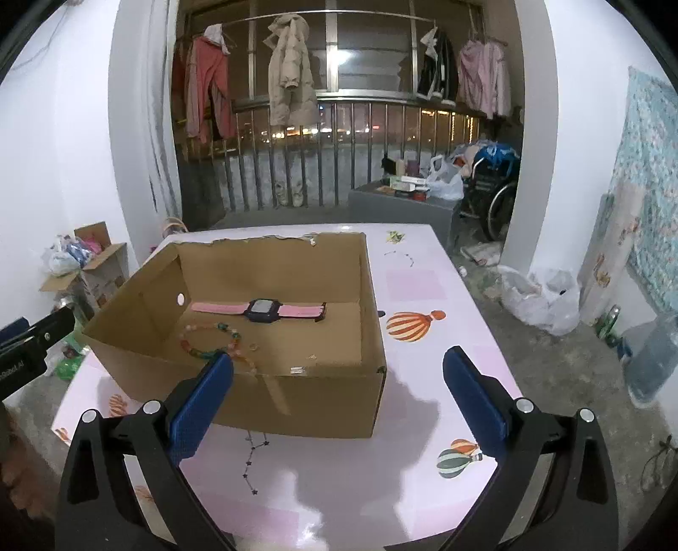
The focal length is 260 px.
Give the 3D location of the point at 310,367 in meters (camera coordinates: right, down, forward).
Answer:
(-0.029, 0.101, 0.288)

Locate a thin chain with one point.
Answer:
(250,463)

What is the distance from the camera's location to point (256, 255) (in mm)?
354

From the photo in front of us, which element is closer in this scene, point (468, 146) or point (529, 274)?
point (529, 274)

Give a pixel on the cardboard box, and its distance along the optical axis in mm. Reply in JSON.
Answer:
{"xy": [323, 399], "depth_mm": 171}

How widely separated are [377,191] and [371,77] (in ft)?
5.061

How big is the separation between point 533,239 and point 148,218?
2046 millimetres

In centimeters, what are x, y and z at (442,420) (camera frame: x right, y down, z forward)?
(10.8, 14.2, 22.1)

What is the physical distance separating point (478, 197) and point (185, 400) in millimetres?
1830

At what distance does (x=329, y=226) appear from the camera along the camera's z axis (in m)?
0.651

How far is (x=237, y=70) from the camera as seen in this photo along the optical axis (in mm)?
1743

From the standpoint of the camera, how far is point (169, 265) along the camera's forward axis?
342 millimetres

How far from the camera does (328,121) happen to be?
1.972 meters

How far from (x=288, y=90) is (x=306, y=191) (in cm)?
103.1

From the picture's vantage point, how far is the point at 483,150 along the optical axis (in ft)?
4.302

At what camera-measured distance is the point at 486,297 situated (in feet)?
3.990

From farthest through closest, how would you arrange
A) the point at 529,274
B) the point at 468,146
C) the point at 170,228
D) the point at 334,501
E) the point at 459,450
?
the point at 468,146 → the point at 170,228 → the point at 529,274 → the point at 459,450 → the point at 334,501

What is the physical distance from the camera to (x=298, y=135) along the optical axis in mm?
2039

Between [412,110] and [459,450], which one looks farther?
[412,110]
